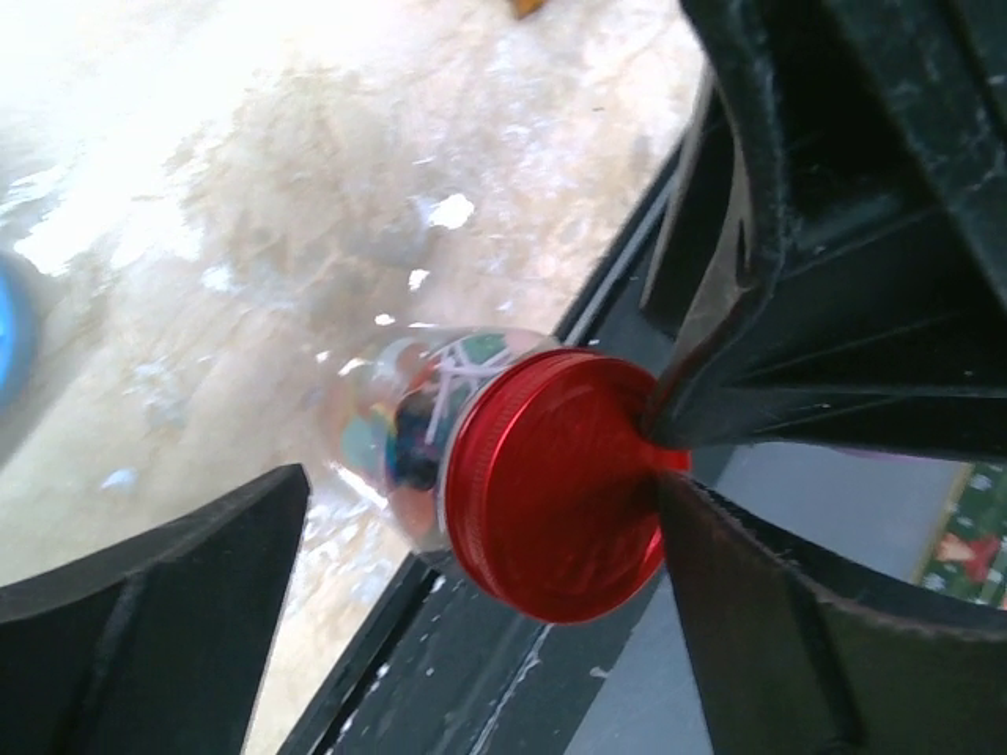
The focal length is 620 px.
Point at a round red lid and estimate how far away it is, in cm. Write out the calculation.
Location: (551, 483)
Endpoints: (525, 612), (599, 356)
Span in pixels = √((599 − 525)² + (612 − 356)²) = 266 px
Real span ≈ 5.9 cm
Depth = focal length × real span ÷ span in pixels = 620 × 5.9 ÷ 266 = 13.8 cm
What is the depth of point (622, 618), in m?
0.309
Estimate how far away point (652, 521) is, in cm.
15.1
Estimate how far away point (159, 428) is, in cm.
21.3
